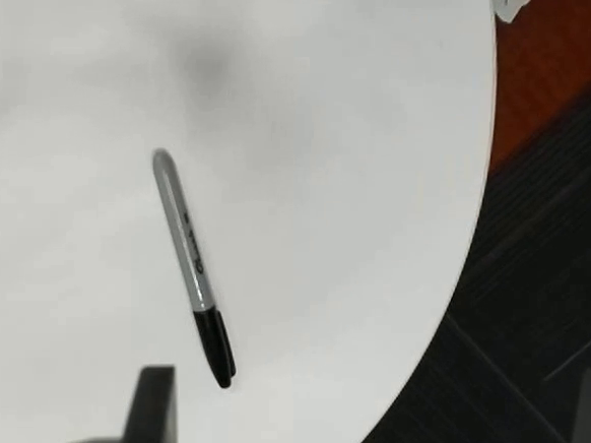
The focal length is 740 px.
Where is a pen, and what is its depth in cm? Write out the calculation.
Location: (208, 317)
Edges: (156, 151), (229, 386)
Apparent span = √((229 − 156)² + (386 − 151)²) = 246 px
Physical span ≈ 14.0 cm
Distance from the camera = focal length × physical span / apparent span = 740 × 14.0 / 246 = 42.1 cm
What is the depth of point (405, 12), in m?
0.371
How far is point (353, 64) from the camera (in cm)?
37.8
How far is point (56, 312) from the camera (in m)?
0.415
